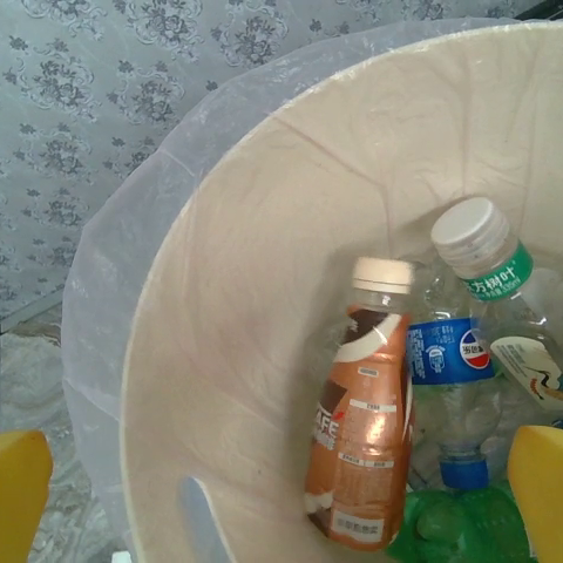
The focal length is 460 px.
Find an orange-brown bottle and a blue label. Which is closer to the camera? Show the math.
Orange-brown bottle: at (354, 495), depth ≈ 25.3 cm
Blue label: at (446, 354), depth ≈ 30.2 cm
Depths: 25.3 < 30.2
Closer: orange-brown bottle
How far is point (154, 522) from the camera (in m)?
0.17
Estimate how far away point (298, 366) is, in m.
0.33
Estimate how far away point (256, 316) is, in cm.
27.5
